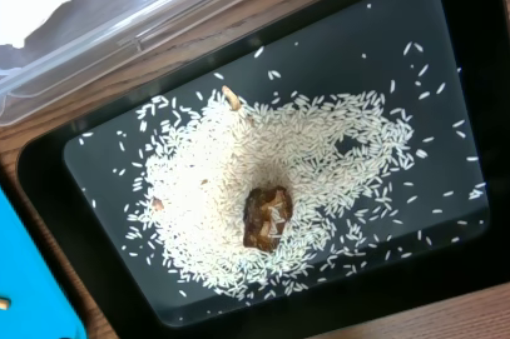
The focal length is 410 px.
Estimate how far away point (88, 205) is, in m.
0.289
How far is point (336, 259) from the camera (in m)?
0.285
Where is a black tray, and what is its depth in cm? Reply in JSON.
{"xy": [181, 333], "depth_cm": 32.3}
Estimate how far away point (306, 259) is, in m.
0.287
